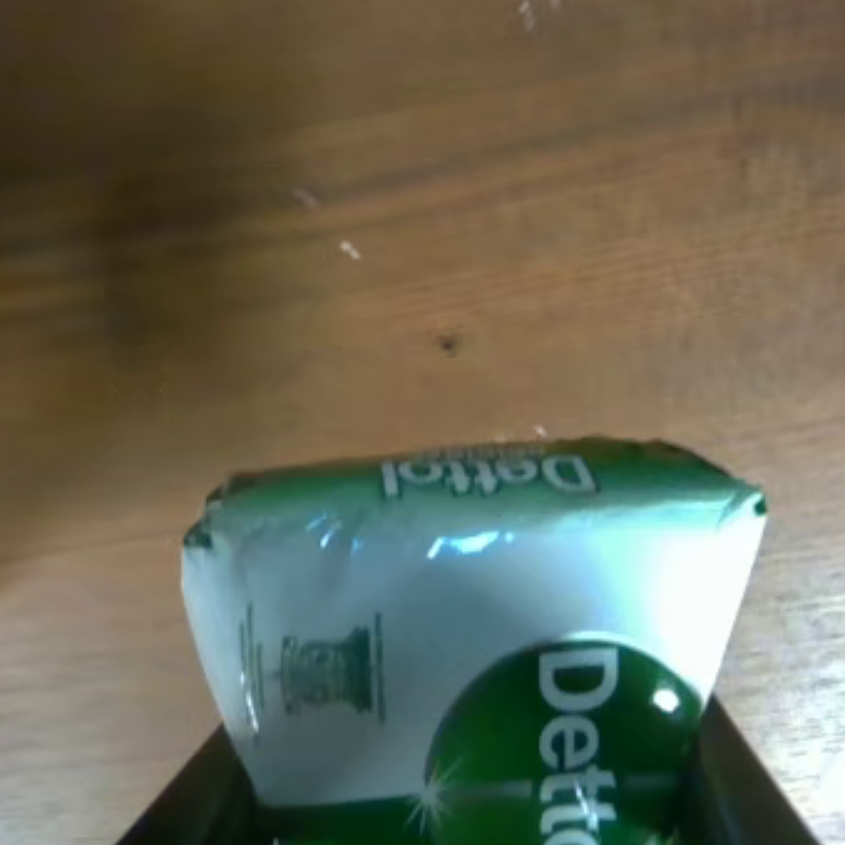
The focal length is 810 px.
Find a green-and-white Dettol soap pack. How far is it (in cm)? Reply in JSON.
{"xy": [463, 605], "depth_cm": 6.7}
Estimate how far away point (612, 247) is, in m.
0.211
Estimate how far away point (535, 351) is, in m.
0.217
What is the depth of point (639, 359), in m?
0.214
